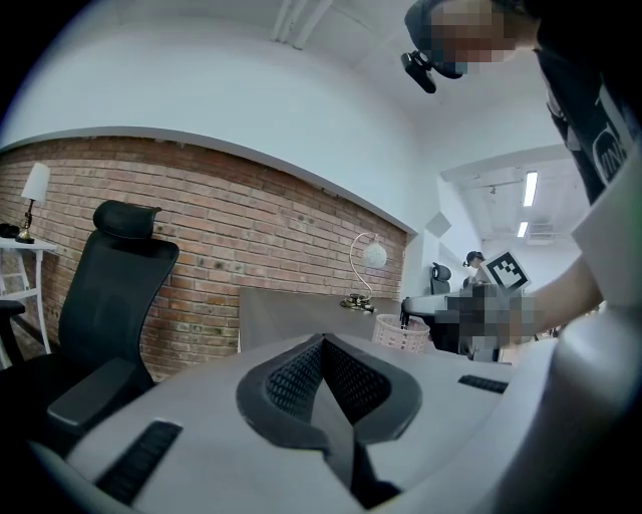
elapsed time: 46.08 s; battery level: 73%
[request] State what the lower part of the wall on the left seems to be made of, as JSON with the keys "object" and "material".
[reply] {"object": "lower part of the wall", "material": "brick"}
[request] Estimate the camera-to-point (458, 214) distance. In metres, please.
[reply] about 2.300 m
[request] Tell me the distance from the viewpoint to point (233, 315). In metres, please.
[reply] about 0.703 m
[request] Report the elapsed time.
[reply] The elapsed time is 46.08 s.
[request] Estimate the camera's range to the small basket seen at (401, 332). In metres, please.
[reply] about 0.175 m
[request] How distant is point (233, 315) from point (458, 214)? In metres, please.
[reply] about 3.724 m
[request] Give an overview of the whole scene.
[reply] A dark gripper is in the foreground above a pale surface, with a black office chair on the left and a brick wall behind. A lamp with a curved stem and a light-coloured basket are near the middle. On the right, a person with a blurred face leans into view, and a black-and-white square marker is visible near their arm.
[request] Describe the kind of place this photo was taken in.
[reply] It looks like an indoor office or workspace with white upper walls and a brick lower wall.
